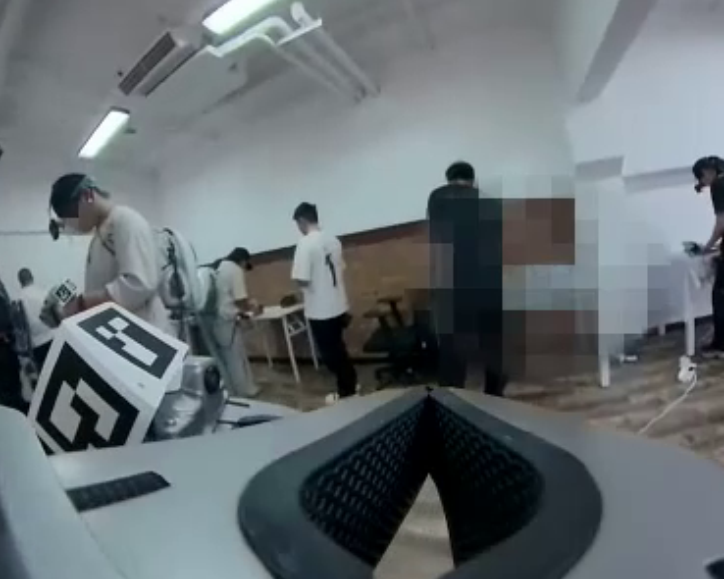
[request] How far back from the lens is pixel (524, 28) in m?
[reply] 1.63 meters
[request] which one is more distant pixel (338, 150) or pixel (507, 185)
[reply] Pixel (338, 150)
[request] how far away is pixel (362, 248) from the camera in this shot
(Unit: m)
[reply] 2.89 meters
